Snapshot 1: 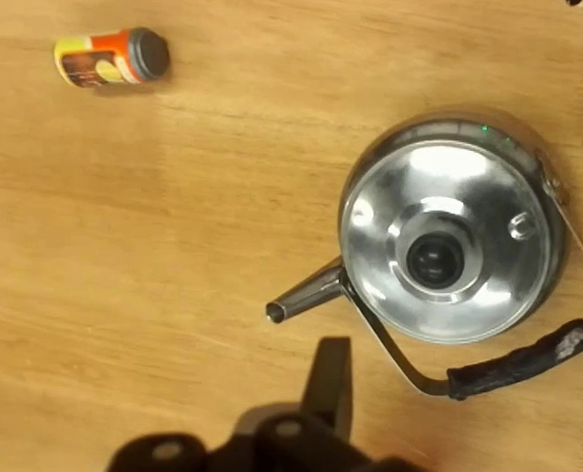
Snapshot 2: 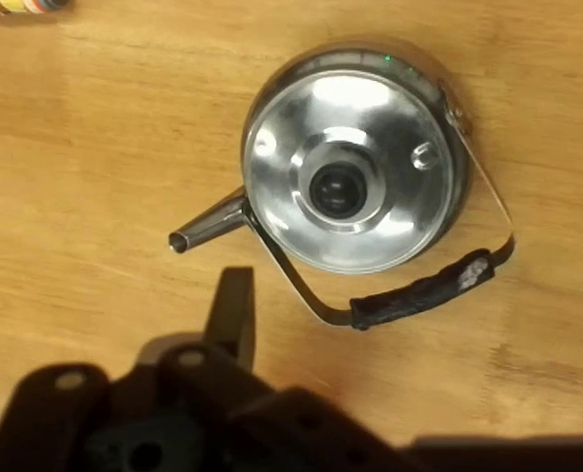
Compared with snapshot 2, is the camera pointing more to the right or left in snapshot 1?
left
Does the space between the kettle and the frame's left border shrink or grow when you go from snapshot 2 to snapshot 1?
grow
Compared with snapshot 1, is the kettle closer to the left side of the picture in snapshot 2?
yes
